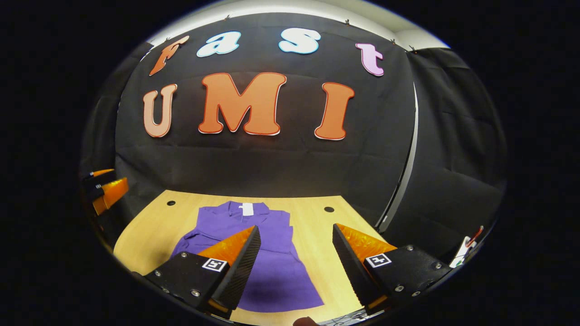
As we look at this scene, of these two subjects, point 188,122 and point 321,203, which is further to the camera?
point 321,203

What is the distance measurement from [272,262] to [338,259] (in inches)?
8.47

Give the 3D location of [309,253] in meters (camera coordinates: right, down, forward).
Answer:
(0.062, 0.323, 0.399)

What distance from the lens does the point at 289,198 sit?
2.625 feet

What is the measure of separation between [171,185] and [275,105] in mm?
734

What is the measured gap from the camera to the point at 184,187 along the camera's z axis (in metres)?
0.640

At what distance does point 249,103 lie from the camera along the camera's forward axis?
49.5 centimetres

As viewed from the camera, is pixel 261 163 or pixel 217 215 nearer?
pixel 217 215

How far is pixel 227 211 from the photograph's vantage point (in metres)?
0.570

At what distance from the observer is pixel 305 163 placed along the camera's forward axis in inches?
26.94

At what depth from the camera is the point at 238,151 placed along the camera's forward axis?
596 millimetres

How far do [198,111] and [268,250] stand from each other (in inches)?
25.50

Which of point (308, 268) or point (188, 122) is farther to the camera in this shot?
point (188, 122)

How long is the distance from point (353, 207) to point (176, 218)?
3.339 feet

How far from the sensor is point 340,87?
0.522m

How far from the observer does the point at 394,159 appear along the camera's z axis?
741 millimetres

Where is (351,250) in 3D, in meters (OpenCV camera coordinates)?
(0.045, 0.070, 0.084)

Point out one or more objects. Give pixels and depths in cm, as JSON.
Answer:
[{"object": "white tag", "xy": [247, 209], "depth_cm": 62.4}, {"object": "tabletop", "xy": [312, 217], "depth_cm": 62.6}, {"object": "garment", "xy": [272, 258], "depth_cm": 35.2}]
